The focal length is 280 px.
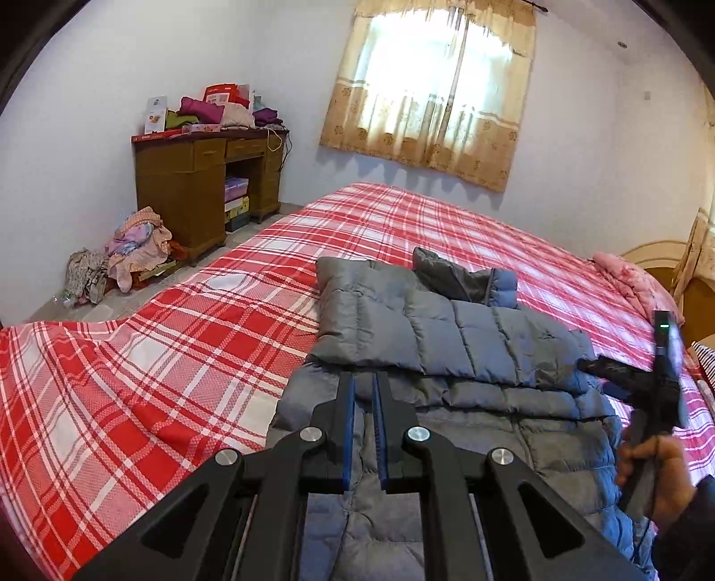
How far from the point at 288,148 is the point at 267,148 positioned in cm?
31.7

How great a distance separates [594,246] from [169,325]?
268.2 centimetres

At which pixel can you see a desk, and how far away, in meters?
(188,179), 1.093 meters

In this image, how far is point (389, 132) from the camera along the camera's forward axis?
1.694m

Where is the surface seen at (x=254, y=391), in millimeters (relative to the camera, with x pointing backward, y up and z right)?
(-224, -76, -95)

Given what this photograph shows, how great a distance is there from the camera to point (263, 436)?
0.629 ft

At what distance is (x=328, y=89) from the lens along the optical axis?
1610 mm

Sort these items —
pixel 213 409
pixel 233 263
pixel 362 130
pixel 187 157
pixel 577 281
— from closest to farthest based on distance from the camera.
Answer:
1. pixel 213 409
2. pixel 233 263
3. pixel 577 281
4. pixel 187 157
5. pixel 362 130

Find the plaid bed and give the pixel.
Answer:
(188, 376)

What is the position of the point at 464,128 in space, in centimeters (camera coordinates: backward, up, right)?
(-154.7, 125.9, 73.0)

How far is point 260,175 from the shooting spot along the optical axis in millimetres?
1764

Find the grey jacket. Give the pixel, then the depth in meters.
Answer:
(452, 340), 0.262 meters

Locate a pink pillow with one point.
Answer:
(635, 282)

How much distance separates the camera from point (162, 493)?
12.5 cm

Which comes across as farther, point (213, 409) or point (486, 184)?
point (486, 184)

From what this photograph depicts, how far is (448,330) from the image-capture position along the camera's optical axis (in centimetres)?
27.3

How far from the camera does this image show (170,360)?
223 millimetres

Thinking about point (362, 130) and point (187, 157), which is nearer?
point (187, 157)

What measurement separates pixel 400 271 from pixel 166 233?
1.449 metres

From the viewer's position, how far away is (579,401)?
0.234 m

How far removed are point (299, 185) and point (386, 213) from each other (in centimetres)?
162.5
